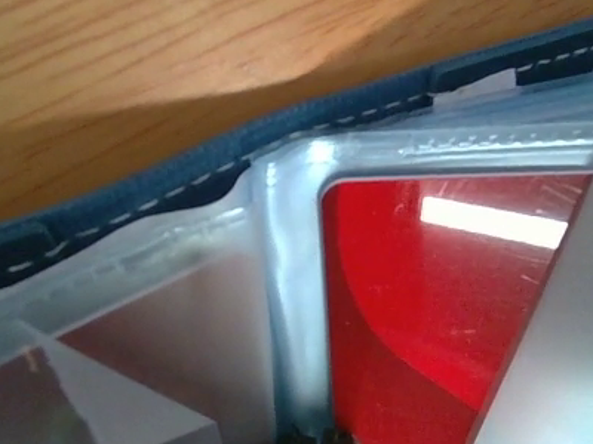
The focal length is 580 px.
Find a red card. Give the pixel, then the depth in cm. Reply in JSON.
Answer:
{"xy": [436, 308], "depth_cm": 7.5}

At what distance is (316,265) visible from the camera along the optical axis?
7.0 cm

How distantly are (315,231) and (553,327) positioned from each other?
0.037 meters

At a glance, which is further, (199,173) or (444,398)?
(444,398)

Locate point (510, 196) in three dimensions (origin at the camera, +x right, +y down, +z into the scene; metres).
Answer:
(0.025, -0.003, 0.067)

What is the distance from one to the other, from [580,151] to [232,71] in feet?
0.128

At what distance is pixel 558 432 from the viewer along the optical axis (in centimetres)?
8.9

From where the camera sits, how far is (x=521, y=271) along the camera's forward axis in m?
0.072

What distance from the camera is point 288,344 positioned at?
7.5 cm

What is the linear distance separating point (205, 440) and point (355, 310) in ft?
0.082

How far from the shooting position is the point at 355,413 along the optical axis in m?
0.086

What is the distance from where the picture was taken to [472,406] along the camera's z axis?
85 millimetres

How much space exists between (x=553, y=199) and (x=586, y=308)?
18 millimetres

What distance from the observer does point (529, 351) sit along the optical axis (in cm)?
8.0

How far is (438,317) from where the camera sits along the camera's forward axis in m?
0.076

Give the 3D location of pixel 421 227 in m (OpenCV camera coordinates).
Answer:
(0.015, 0.001, 0.068)

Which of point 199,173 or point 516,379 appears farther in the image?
point 516,379
